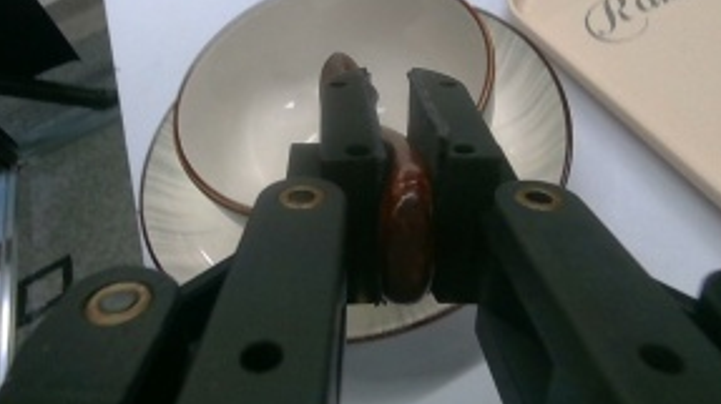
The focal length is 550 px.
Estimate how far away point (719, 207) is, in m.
0.198
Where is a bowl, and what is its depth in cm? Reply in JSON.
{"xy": [383, 16], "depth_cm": 22.6}
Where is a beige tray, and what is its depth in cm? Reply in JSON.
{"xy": [709, 13], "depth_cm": 25.8}
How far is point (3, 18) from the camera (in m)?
1.168
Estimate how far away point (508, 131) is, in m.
0.231
